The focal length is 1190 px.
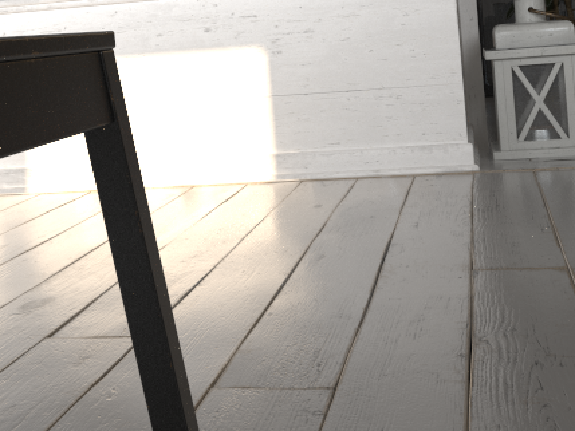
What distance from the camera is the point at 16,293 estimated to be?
2165 millimetres

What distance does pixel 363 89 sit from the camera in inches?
134

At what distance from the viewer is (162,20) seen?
11.4 ft

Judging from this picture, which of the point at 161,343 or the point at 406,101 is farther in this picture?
the point at 406,101

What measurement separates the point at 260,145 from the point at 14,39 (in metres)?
2.58

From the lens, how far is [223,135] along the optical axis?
3495 millimetres

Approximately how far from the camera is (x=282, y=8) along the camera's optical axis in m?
3.40

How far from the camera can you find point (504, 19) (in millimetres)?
6027

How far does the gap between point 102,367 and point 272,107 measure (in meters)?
1.89

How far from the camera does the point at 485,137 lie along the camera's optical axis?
3934 mm

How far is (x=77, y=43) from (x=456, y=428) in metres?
0.61

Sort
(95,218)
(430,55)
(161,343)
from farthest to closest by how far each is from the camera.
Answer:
(430,55)
(95,218)
(161,343)

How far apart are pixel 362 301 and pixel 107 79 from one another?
0.89m

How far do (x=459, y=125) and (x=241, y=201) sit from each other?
0.68m

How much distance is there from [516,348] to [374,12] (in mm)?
1888

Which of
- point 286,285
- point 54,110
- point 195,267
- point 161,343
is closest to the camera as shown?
point 54,110

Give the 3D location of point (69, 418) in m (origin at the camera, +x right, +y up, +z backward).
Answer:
(-0.26, -0.24, -1.44)

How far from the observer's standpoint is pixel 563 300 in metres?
1.88

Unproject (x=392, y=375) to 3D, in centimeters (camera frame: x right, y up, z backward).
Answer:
(13, -20, -155)

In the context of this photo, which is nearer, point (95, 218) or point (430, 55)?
point (95, 218)

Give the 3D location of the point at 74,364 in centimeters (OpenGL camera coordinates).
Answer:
(-30, -21, -168)

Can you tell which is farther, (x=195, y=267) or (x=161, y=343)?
(x=195, y=267)

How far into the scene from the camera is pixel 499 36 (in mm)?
3533
